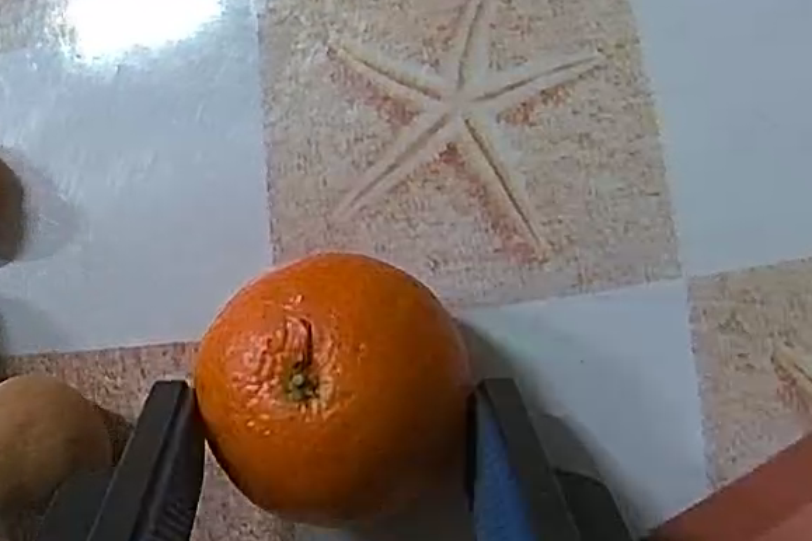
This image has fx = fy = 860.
Could you tell me whether the orange at (331, 374) would fit into a gap 50mm wide? yes
Next: the brown fruit at (35, 432) or the orange at (331, 374), which is closer to the camera? orange
